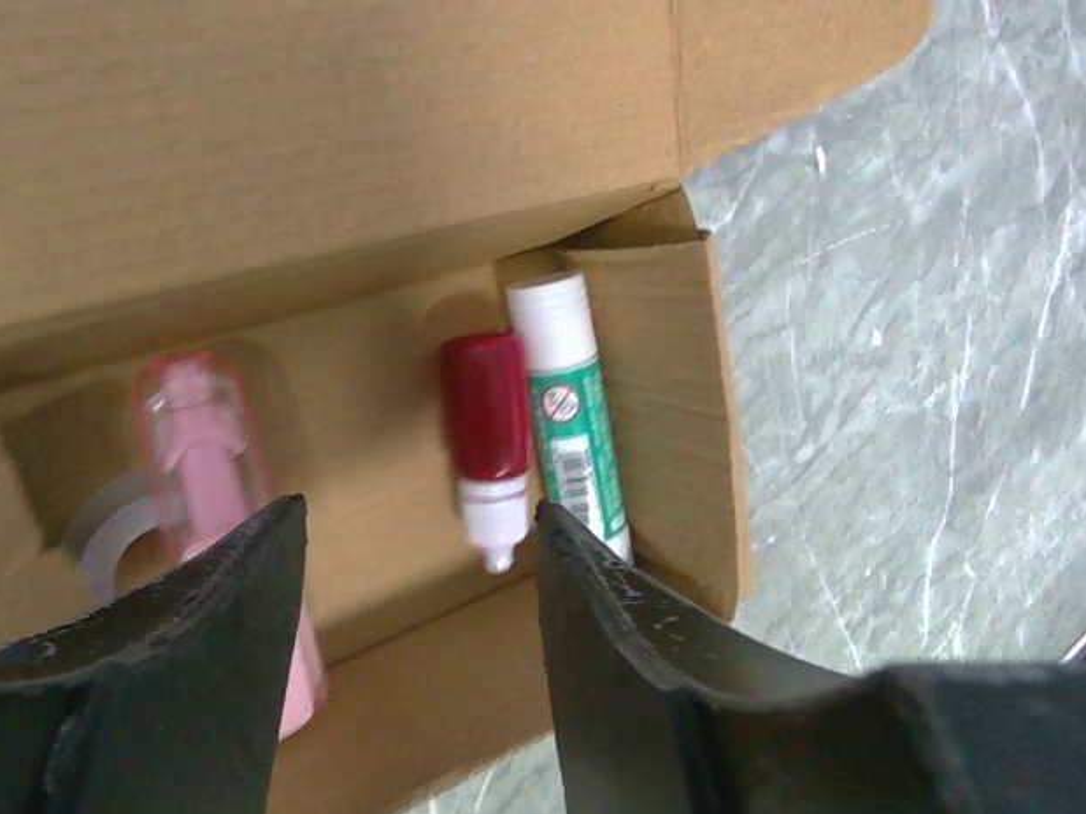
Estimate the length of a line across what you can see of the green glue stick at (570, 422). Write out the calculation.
Real size ≈ 1.9 cm
Edge pixels: (535, 429), (607, 415)
Size in the image = √((607 - 535)² + (429 - 415)²) = 73 px
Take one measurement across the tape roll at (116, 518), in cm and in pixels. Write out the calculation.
Real size ≈ 1.3 cm
Edge pixels: (79, 511), (131, 543)
Size in the image = √((131 - 79)² + (543 - 511)²) = 61 px
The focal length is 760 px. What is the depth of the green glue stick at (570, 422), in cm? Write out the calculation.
Depth = focal length × real size / size in the image = 760 × 1.9 / 73 = 19.8 cm
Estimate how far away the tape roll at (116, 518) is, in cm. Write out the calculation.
Depth = focal length × real size / size in the image = 760 × 1.3 / 61 = 16.2 cm
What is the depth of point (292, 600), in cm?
13.4
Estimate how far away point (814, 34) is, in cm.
14.0
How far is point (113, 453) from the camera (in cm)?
16.4
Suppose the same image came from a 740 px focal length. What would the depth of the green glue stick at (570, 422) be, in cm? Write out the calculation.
Depth = focal length × real size / size in the image = 740 × 1.9 / 73 = 19.3 cm
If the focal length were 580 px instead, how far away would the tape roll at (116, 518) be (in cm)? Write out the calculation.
Depth = focal length × real size / size in the image = 580 × 1.3 / 61 = 12.4 cm
